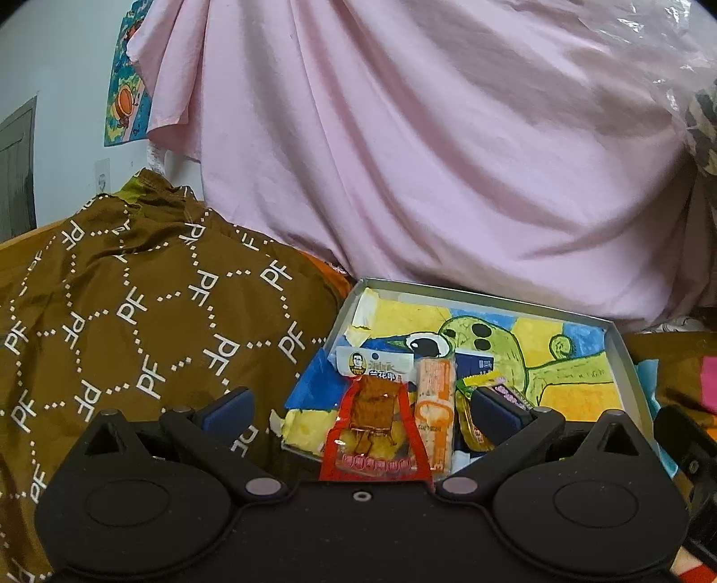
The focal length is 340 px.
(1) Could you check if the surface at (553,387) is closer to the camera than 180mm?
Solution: no
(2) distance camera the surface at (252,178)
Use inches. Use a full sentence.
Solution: The surface at (252,178) has a depth from the camera of 17in.
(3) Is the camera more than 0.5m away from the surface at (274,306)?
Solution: no
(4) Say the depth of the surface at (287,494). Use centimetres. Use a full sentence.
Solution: From the lens, the surface at (287,494) is about 6cm away.
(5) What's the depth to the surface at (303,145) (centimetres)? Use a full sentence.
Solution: The camera sees the surface at (303,145) at a depth of 37cm.
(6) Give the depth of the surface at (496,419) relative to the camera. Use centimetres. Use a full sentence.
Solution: The camera sees the surface at (496,419) at a depth of 11cm.
